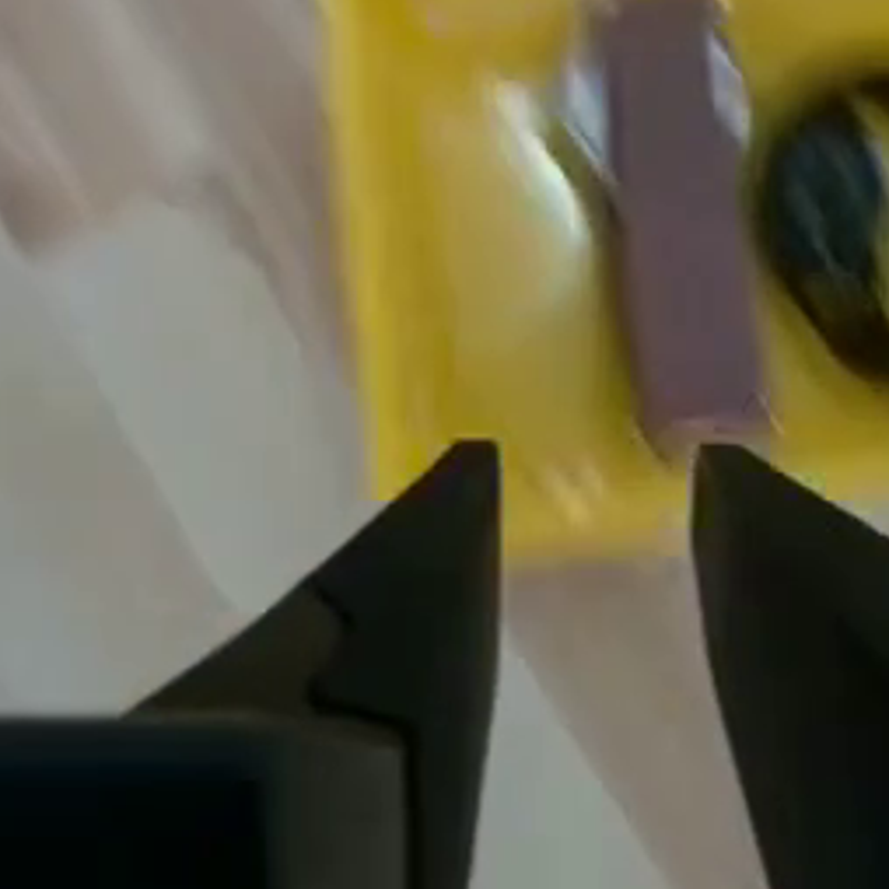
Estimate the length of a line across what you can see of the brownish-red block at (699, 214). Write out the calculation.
Actual size ≈ 2.4 cm
Edge pixels: (618, 223), (743, 210)
Size in pixels = √((743 − 618)² + (223 − 210)²) = 126 px
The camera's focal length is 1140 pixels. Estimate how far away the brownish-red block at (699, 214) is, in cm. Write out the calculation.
Distance = focal length × actual size / size in pixels = 1140 × 2.4 / 126 = 21.7 cm
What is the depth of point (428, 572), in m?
0.077
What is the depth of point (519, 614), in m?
0.227
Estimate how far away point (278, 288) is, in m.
0.233
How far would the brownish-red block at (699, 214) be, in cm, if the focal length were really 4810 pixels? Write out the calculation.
Distance = focal length × actual size / size in pixels = 4810 × 2.4 / 126 = 91.6 cm
